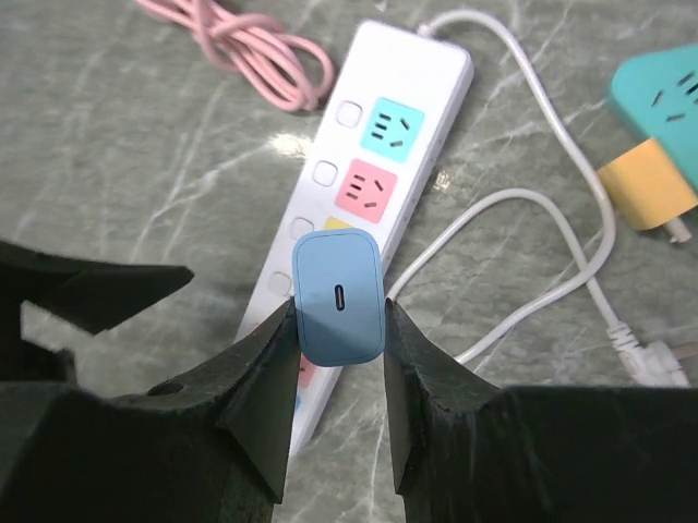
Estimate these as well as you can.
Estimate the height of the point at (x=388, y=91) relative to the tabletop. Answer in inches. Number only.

1.2

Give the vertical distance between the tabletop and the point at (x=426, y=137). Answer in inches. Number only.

1.2

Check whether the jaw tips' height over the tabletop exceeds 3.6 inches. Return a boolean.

true

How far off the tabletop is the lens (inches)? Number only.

11.8

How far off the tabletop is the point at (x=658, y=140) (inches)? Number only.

1.2

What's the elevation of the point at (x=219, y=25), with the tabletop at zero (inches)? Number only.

1.7

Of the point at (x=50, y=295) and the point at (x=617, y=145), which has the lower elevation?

point at (x=617, y=145)

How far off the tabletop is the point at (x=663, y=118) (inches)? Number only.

1.3

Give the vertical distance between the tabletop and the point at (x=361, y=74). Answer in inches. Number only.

1.2

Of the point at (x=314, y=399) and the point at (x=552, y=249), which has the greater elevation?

point at (x=314, y=399)

